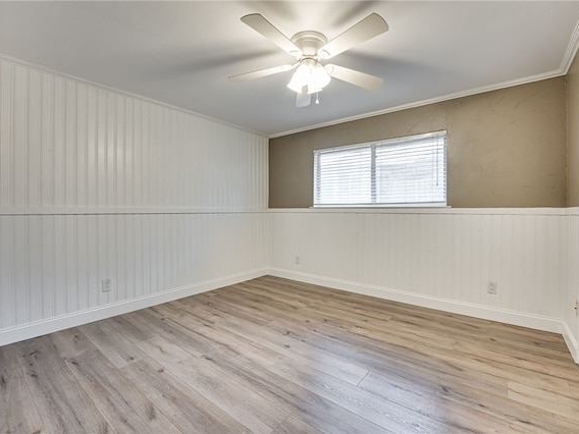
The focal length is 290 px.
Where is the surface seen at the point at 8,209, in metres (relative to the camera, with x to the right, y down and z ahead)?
(-2.32, -0.06, 2.37)

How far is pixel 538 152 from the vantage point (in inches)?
104

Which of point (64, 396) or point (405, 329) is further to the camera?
point (405, 329)

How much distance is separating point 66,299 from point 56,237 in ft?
1.90

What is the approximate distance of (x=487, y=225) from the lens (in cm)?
287

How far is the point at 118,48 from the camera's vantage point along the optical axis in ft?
7.25

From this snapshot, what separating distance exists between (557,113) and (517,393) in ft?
7.82

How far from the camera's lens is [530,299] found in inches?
105

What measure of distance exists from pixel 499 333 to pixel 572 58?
2.34 m

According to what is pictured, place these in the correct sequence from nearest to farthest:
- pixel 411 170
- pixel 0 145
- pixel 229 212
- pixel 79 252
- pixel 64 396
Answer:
pixel 64 396, pixel 0 145, pixel 79 252, pixel 411 170, pixel 229 212

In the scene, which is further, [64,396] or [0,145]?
[0,145]

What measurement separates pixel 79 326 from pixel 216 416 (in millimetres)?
1951

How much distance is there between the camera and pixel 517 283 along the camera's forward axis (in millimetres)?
2732

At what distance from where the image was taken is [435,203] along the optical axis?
10.7 feet

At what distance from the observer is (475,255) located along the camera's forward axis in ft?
9.68

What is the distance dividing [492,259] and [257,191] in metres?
3.25

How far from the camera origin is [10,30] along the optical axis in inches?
78.0

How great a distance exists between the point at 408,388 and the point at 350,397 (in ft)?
1.28

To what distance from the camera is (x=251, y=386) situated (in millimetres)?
1814

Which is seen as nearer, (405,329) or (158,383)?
(158,383)

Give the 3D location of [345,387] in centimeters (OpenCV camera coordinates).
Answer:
(35, 107, 180)

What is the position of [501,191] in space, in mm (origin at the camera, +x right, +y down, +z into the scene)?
(2099, -259, 2835)

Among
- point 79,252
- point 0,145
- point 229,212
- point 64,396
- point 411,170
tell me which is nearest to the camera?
point 64,396
